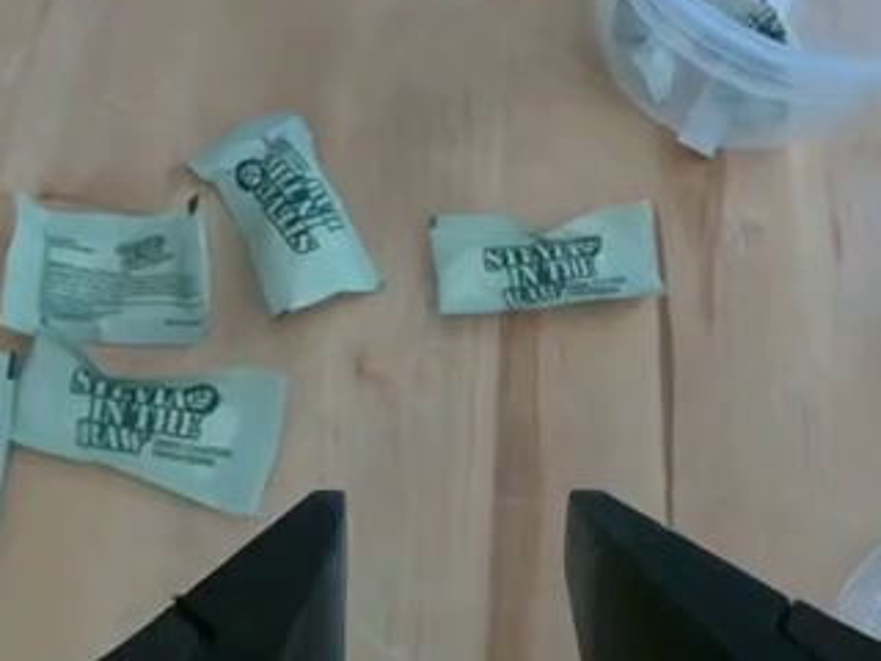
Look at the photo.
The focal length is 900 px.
If the green-and-white Stevia packet at 105,271 were packed so it is in the same image column as the stray packet at 260,166, would that mean pushing it right?
Answer: yes
If this image were projected onto a thin translucent screen, which side of the stray packet at 260,166 would the green-and-white Stevia packet at 105,271 seem to be on, left or right, to someone standing beside the projector?
Answer: left
